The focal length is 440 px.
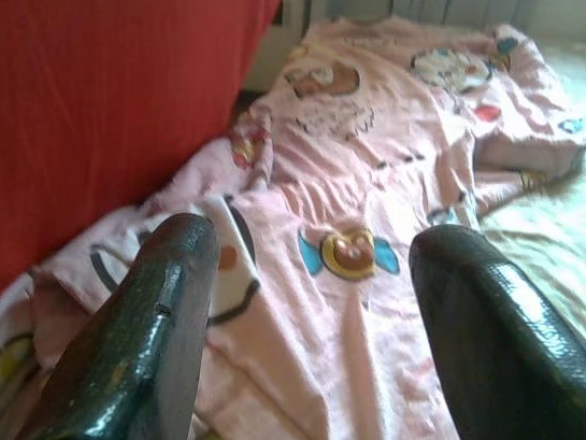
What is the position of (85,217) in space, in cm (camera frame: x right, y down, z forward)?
(-23.5, -0.2, 48.5)

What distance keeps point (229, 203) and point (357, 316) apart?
0.180m

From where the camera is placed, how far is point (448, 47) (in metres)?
1.129

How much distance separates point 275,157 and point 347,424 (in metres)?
0.450

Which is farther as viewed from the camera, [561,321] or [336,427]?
[336,427]

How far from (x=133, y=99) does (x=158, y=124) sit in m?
0.075

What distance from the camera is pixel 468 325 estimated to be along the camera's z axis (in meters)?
0.075

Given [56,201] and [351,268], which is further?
[351,268]

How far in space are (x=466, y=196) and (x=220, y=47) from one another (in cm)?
38.3

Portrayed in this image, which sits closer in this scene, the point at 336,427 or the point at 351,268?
the point at 336,427

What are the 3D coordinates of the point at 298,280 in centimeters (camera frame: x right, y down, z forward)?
(0.4, 6.4, 45.8)

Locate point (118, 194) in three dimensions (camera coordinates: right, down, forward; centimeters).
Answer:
(-21.1, -3.1, 51.9)

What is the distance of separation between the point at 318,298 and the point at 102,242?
0.226 metres

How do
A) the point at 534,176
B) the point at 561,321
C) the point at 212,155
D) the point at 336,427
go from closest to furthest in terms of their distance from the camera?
the point at 561,321 → the point at 336,427 → the point at 212,155 → the point at 534,176

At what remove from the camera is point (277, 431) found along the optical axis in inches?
14.74

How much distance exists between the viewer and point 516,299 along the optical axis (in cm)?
6.7

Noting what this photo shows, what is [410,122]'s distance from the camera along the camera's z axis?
846 millimetres

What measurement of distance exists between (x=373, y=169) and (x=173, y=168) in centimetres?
31.4

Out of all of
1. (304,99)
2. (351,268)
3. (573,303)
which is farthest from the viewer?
(304,99)

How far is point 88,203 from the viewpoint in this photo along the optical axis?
472 mm

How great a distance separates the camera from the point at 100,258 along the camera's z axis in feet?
1.312

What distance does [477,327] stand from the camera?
0.072 meters

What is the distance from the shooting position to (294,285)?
0.449m
